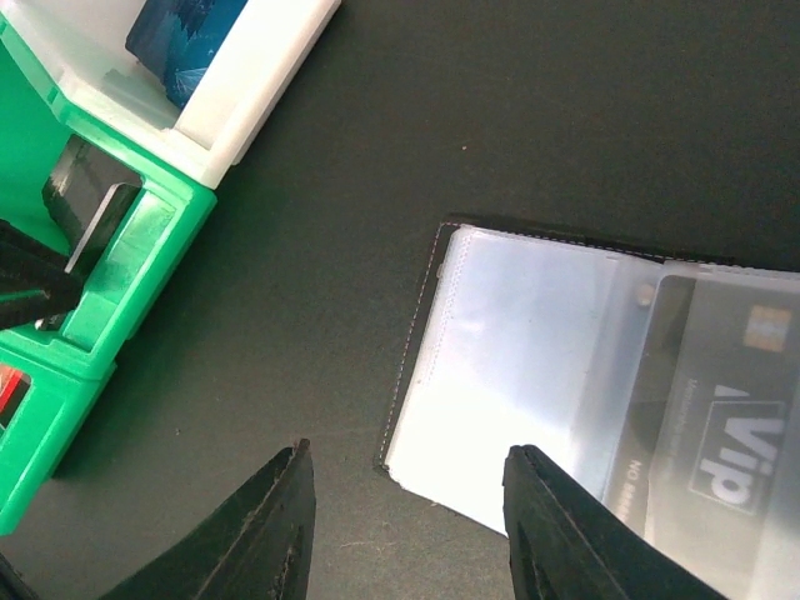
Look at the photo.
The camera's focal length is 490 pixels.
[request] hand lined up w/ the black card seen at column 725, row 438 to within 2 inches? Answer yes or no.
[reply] no
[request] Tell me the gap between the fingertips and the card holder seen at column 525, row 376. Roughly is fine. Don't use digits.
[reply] three inches
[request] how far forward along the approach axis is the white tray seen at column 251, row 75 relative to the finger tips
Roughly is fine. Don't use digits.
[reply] seven inches
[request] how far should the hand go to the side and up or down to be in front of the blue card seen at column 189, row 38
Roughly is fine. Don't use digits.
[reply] left: five inches, up: three inches
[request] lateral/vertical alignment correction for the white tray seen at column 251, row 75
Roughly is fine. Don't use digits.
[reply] left: three inches, up: three inches
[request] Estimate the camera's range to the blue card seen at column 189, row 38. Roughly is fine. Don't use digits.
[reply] ten inches
